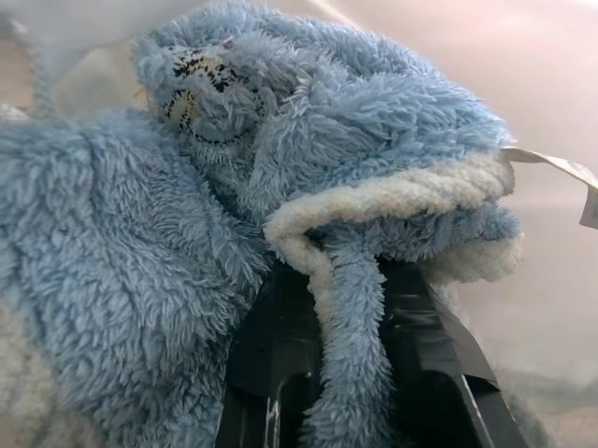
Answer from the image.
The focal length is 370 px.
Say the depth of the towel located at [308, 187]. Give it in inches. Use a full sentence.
Relative to the camera, the towel located at [308, 187] sits at a depth of 2.7 inches.

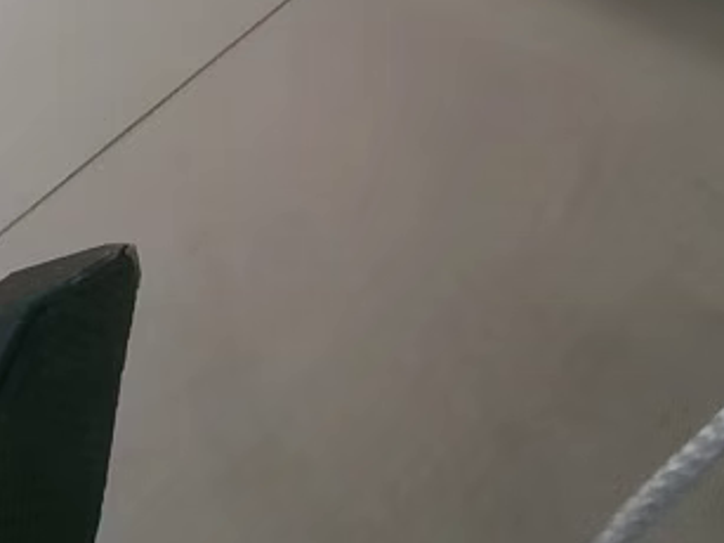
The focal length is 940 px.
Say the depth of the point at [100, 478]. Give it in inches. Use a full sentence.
Relative to the camera, the point at [100, 478] sits at a depth of 3.3 inches.

